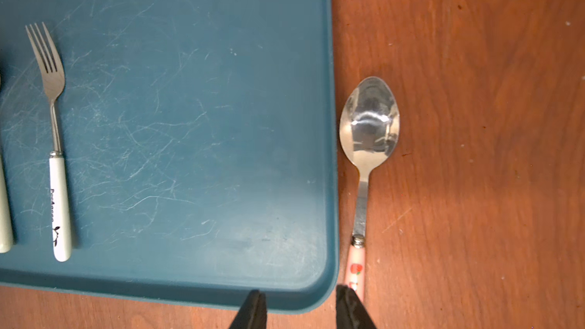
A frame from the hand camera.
- Which direction, right or left, would a robot push the blue tray seen at (188,19) to get it to the fork seen at (45,51)?
- left
- To bring the fork seen at (45,51) to the spoon seen at (368,122), is the motion to the right or to the left in the image?
- right
- Which is it in the photo: is the blue tray seen at (188,19) up or down from the spoon seen at (368,122)?
- up
